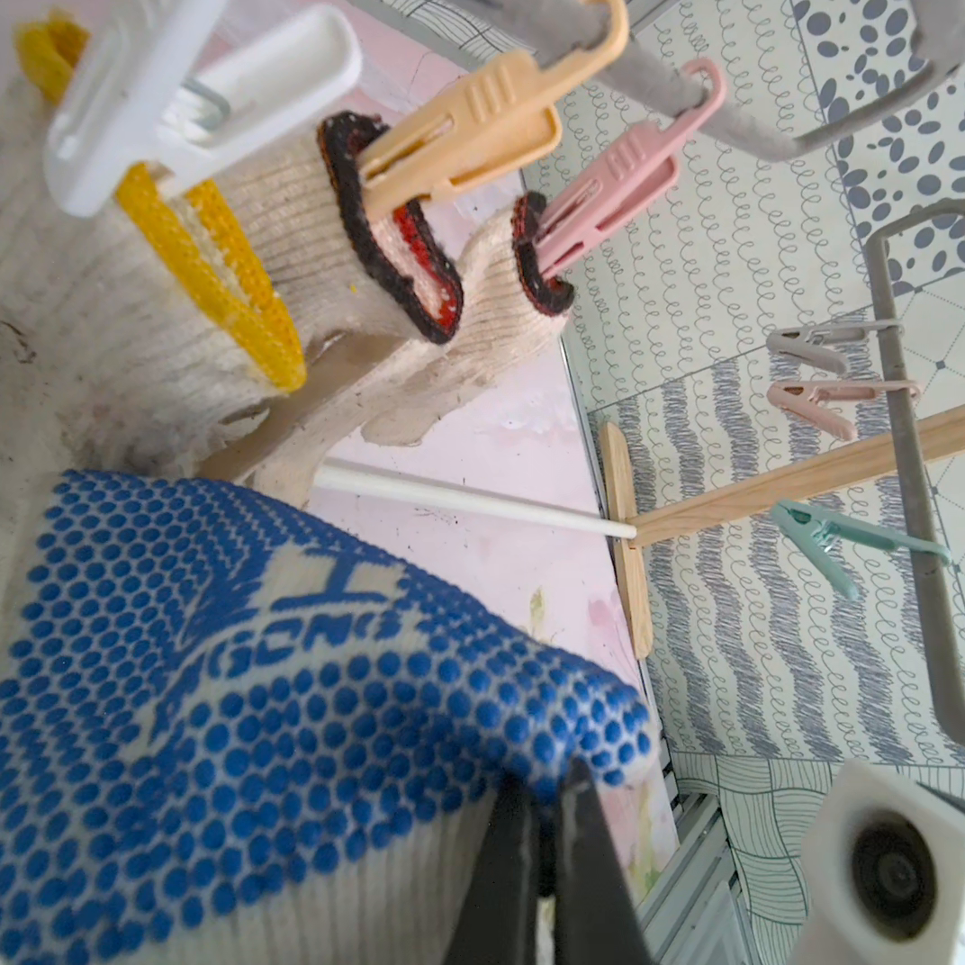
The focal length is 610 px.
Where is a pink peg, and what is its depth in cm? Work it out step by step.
Position in the image: (618, 183)
Edges: (608, 147), (658, 197)
Apparent span = sqrt((658 - 608)**2 + (197 - 147)**2) = 71 px
Physical span ~ 2.0 cm
Depth = focal length * physical span / apparent span = 610 * 2.0 / 71 = 17.2 cm
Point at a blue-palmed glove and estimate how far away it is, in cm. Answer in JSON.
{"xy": [252, 724], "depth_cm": 9.0}
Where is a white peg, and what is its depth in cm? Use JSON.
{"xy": [161, 89], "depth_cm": 9.6}
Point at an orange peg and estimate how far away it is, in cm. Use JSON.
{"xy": [468, 136], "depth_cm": 13.6}
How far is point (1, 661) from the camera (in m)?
0.102
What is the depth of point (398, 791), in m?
0.086
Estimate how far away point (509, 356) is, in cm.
22.7
